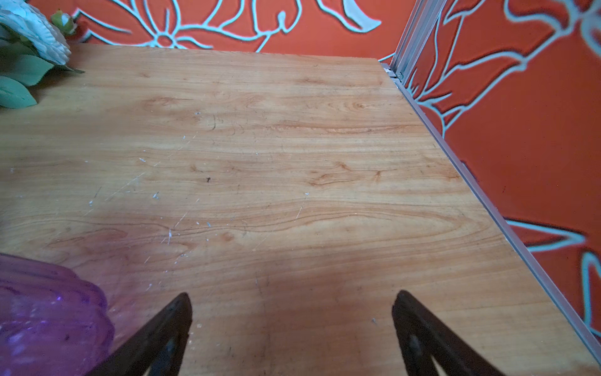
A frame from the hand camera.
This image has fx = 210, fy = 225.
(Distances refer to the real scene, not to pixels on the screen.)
Let me check the distance from the point at [122, 64] to the point at [524, 179]. Tell me briefly. Answer: I get 57.0 cm.
Along the camera's depth axis, how much farther is the point at [524, 179] than the point at [436, 320]? Tell me briefly. Answer: It's 18.2 cm deeper.
Compare the point at [264, 215] with the point at [122, 64]: which one is closer to the camera? Tell me briefly. Answer: The point at [264, 215] is nearer.
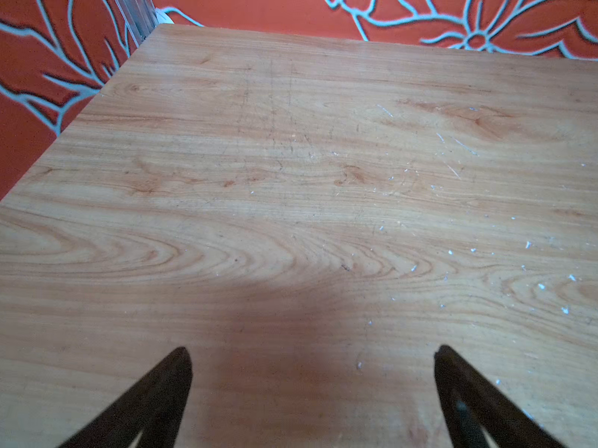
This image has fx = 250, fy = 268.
Let me check the distance from the point at [327, 248] to the point at [464, 105]. Tell me briefly. Answer: I get 24.1 cm.
Along the camera's depth axis, how much farther is the point at [464, 105] than the point at [527, 151]? Tell me briefly. Answer: It's 3.8 cm deeper.
Compare the point at [84, 100] with the point at [327, 248]: which one is closer to the camera? Tell me briefly. Answer: The point at [327, 248] is nearer.
